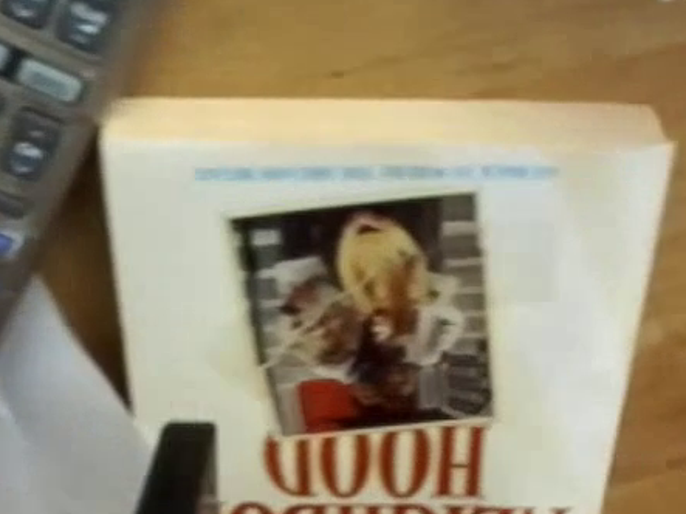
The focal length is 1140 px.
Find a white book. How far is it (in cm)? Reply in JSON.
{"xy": [387, 251], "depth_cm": 22.1}
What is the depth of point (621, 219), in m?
0.22
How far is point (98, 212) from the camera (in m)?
0.24
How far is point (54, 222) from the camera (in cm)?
24.0
